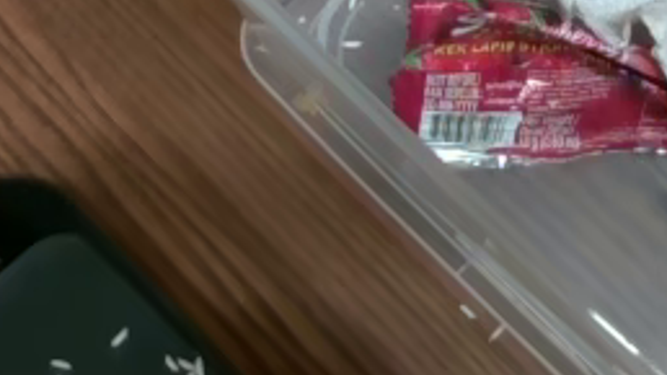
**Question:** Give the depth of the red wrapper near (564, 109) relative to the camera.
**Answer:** 27cm

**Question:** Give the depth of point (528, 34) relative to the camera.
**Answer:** 25cm

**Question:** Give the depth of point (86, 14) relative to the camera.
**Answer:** 32cm

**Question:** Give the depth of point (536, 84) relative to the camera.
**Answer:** 26cm

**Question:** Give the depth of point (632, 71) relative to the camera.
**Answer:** 25cm

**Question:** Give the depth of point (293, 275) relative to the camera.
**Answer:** 29cm

